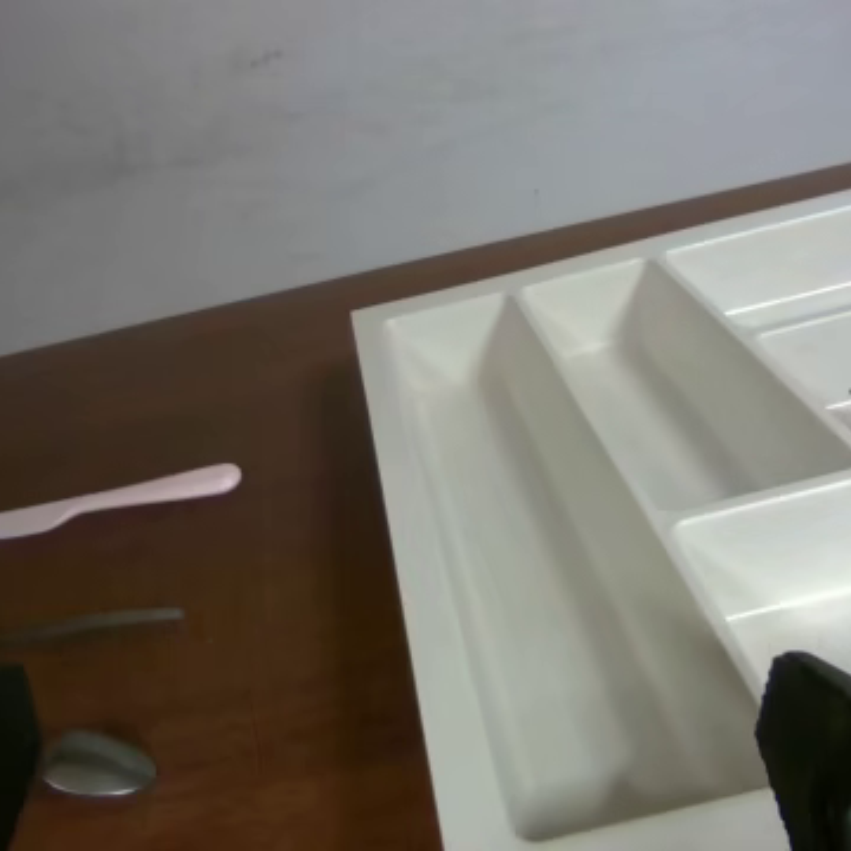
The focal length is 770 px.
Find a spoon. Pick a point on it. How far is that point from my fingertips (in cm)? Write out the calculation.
Where the fingertips would meet: at (396, 698), depth ≈ 9.5 cm
Spoon: at (100, 767), depth ≈ 28.0 cm
Forward = object depth - fingertip depth = 28.0 - 9.5 = 18.5 cm
Right of the fingertips ≈ -11.0 cm
Down from the fingertips ≈ 9.1 cm
Distance = sqrt(forward^2 + right^2 + down^2) = sqrt(18.5^2 + (-11.0)^2 + 9.1^2) = 23.4 cm
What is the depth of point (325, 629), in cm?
32.0
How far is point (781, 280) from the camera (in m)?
0.444
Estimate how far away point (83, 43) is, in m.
0.509
